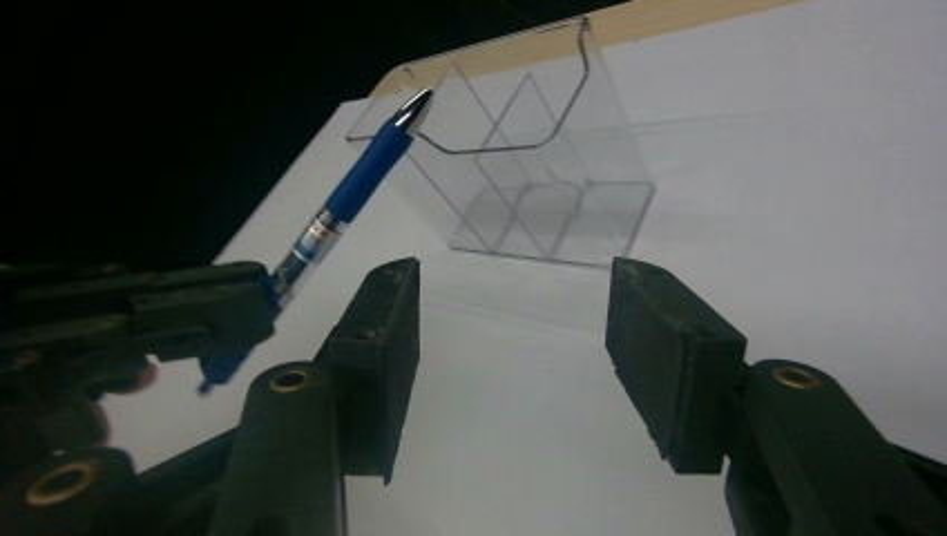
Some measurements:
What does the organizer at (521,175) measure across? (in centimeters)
12.7 cm or so.
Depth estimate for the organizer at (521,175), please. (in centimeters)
Estimated at 21.1 cm.
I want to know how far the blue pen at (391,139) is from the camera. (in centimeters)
Around 16.0 cm.
